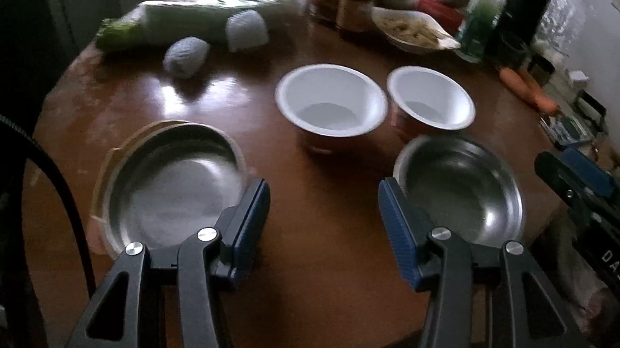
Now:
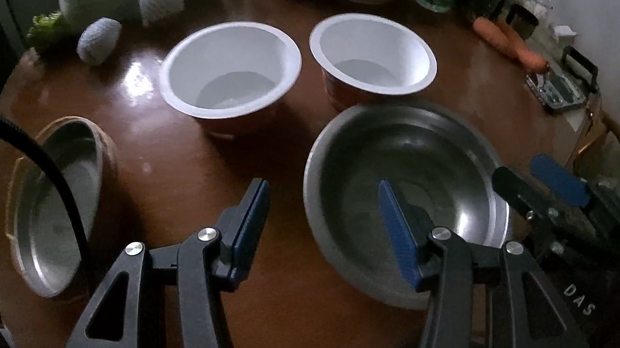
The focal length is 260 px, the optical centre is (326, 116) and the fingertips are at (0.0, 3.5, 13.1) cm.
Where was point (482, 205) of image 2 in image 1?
[503, 211]
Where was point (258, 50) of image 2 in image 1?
[349, 89]
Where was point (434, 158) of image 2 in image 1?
[471, 177]
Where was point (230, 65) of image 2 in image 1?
[323, 97]
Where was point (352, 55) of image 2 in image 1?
[414, 98]
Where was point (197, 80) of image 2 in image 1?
[300, 104]
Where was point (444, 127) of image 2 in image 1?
[479, 154]
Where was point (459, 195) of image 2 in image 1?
[486, 205]
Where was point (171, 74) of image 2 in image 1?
[287, 97]
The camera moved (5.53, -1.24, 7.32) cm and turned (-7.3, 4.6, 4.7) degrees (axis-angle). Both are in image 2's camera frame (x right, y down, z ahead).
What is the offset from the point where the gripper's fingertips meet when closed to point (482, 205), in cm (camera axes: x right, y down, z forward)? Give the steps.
Same point in image 1: (503, 211)
Lens distortion: too large to triangulate
Estimated depth: about 16.0 cm
Right of the camera: about 11.6 cm
Down from the camera: about 6.6 cm
From the fingertips = (right, down, depth) - fingertips = (11.6, 6.6, 16.0) - (0.0, 3.5, 13.1) = (11.6, 3.1, 2.9) cm
Between the fingers? no
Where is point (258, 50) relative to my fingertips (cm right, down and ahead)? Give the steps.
Same point in image 1: (349, 89)
Lens distortion: small
With the camera's turn undone = (349, 89) rotated by (7.3, -4.6, -4.7) degrees = (325, 54)
Parallax in x = 325 - 258 = 67 px
Pixels from centre = 325 - 326 = -1 px
Depth = (focal length * move right - pixels from centre * move ahead) / parallax = (260 * 5.53 - (-1) * 7.32) / 67 = (1437.8 - (-7.32)) / 67 = 1445.12 / 67 = 21.6 cm
Right of the camera: about -5.9 cm
Down from the camera: about -5.7 cm
From the fingertips = (right, down, depth) - fingertips = (-5.9, -5.7, 21.6) - (0.0, 3.5, 13.1) = (-5.9, -9.2, 8.5) cm
Between the fingers? no
